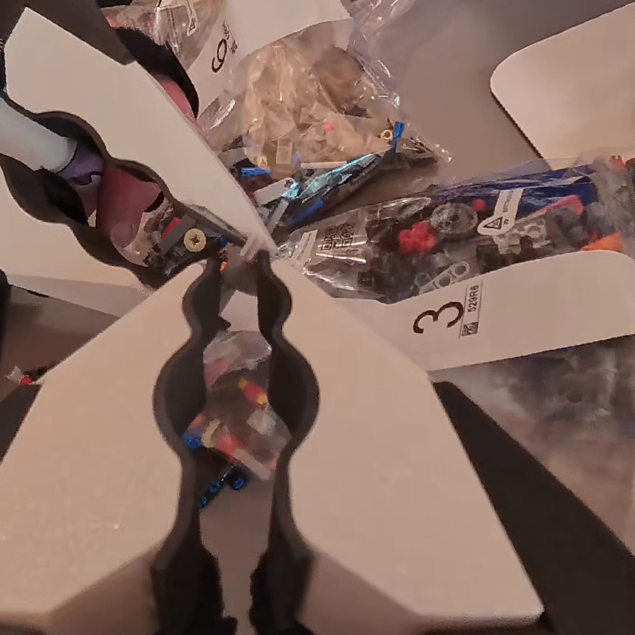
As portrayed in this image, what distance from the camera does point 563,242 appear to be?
0.25 m

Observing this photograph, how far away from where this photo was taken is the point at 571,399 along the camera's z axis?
0.23m

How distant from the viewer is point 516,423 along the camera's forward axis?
0.24m

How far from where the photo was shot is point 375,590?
0.07 metres

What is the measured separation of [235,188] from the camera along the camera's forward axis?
0.513ft

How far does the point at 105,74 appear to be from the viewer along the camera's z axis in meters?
0.16

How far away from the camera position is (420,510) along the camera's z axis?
7.6 centimetres
